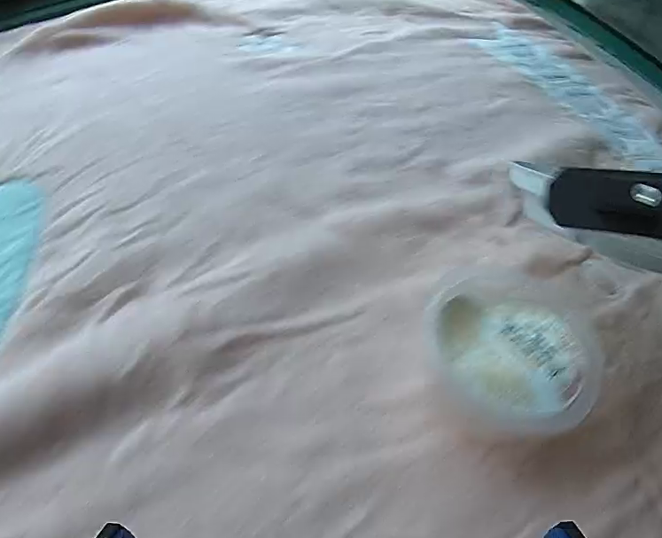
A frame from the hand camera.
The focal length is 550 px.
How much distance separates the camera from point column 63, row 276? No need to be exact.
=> Point column 63, row 276 sits about 21cm away.
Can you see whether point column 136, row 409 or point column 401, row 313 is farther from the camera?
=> Point column 401, row 313 sits farther back.
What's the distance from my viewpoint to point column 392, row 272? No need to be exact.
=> Roughly 23cm.
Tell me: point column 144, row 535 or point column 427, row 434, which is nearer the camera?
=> I'd say point column 144, row 535.
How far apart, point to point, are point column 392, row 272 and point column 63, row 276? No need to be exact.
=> It comes to 14cm.
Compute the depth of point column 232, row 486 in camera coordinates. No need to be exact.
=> Estimated at 16cm.
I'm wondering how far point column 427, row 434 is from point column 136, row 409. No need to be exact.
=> I'd say 10cm.
